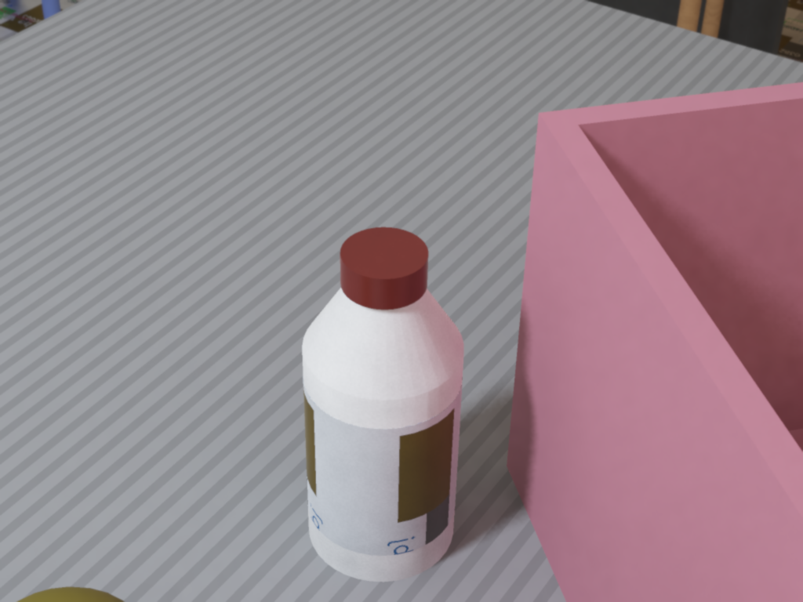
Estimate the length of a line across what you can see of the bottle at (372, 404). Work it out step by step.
True size: about 5.6 cm
Edge pixels: (304, 404), (460, 404)
Apparent size = 460 - 304 = 156 px
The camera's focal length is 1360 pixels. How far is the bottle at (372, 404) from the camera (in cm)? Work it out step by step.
Distance = focal length * true size / apparent size = 1360 * 5.6 / 156 = 48.8 cm
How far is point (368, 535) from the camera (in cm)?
50.4
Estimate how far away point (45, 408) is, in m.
0.593
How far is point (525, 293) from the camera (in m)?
0.509
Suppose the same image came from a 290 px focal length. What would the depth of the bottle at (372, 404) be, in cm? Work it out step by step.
Distance = focal length * true size / apparent size = 290 * 5.6 / 156 = 10.4 cm
